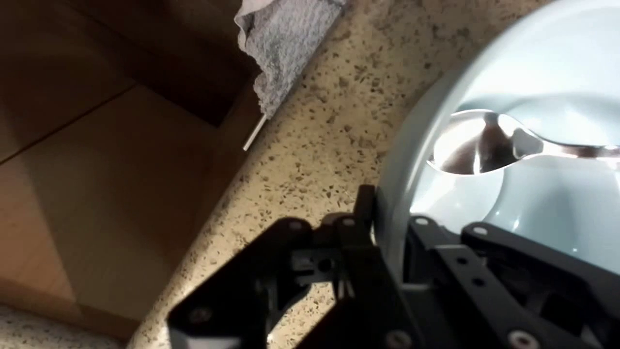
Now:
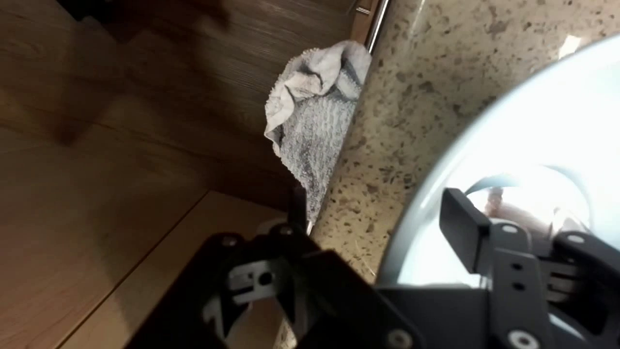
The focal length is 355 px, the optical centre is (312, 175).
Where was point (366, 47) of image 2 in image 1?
out of view
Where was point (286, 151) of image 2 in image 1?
[256, 40]
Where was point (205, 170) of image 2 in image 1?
[135, 61]
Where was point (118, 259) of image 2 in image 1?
[26, 123]
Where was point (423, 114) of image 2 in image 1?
[406, 25]
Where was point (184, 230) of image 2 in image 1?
[105, 114]
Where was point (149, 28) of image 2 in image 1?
out of view
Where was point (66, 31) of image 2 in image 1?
out of view
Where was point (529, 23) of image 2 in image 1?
out of view
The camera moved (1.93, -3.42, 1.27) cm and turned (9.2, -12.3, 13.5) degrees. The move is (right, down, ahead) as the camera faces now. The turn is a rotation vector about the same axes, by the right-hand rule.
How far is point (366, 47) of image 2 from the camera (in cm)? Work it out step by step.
Match in image 1: out of view, so can't triangulate
Estimated depth ≈ 23.8 cm
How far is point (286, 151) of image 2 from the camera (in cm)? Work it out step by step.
Match in image 1: (256, 40)
Lens distortion: small
Corrected for the turn = (256, 40) rotated by (-9.2, 12.3, -13.5) degrees = (311, 110)
Shift in y = 110 - 151 = -41 px
Pixels from centre = 110 - 175 = -65 px
Depth = (focal length · move down - pixels from centre · move ahead) / shift = (355 · (-3.42) - (-65) · 1.27) / (-41) = (-1214.1 - (-82.55)) / (-41) = -1131.55 / (-41) = 27.6 cm
